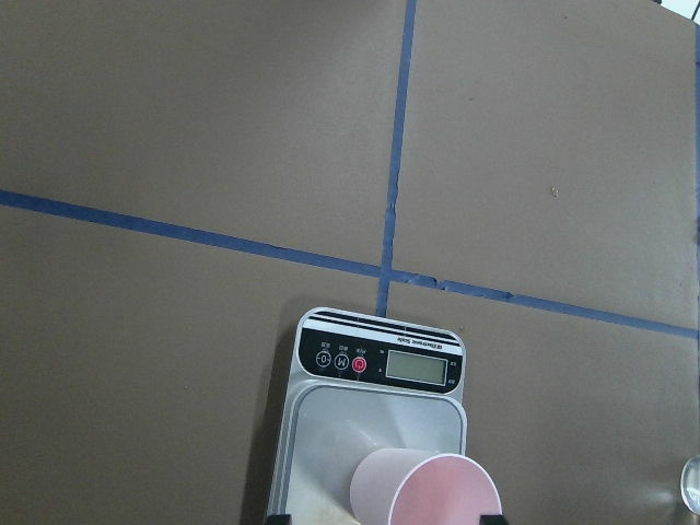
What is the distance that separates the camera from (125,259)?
1.190 feet

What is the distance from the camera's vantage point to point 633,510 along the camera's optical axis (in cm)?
49.9

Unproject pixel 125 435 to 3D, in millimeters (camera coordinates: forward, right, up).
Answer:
(347, -154, -116)

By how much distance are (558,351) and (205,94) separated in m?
0.394

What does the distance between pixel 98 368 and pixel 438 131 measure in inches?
13.59

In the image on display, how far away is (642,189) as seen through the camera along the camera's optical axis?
567 mm

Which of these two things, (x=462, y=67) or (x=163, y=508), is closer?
(x=163, y=508)

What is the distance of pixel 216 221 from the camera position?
15.34 inches

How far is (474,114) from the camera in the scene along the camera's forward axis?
49.5cm

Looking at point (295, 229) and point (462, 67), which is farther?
point (462, 67)

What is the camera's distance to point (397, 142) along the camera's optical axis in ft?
1.505

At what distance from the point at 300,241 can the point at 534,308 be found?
23.8cm

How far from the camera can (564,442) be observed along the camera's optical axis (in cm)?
47.9

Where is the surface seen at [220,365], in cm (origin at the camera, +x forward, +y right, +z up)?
(37.6, -9.6, -7.4)

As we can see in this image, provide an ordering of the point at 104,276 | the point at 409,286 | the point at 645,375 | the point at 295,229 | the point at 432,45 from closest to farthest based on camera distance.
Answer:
the point at 104,276 < the point at 295,229 < the point at 409,286 < the point at 432,45 < the point at 645,375

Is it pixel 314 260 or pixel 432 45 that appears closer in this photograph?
pixel 314 260

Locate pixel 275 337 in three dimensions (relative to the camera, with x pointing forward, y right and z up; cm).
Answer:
(39.3, -5.8, -5.6)

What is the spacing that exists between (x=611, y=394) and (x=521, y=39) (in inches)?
14.77

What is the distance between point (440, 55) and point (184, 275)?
1.041 ft

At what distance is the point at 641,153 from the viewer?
22.61 inches

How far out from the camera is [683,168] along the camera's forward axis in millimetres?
596

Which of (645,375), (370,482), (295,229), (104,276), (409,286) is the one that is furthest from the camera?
(645,375)

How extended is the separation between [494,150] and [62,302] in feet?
1.294
